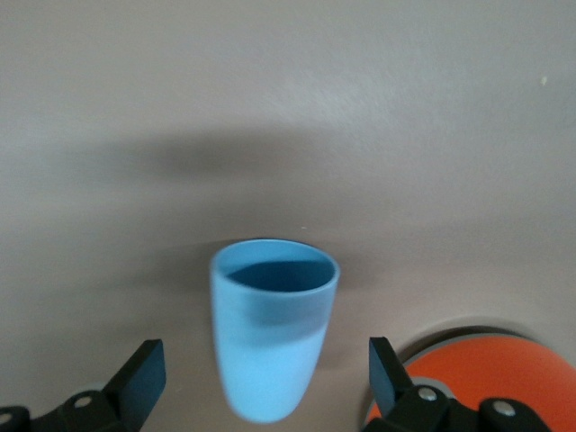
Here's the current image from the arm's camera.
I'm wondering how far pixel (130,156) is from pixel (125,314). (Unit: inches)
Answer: 4.6
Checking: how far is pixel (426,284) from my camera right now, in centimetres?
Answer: 25.8
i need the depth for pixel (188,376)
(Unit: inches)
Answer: 10.7
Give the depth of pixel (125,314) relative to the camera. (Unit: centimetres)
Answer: 25.8
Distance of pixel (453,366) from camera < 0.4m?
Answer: yes
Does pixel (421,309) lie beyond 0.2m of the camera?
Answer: yes
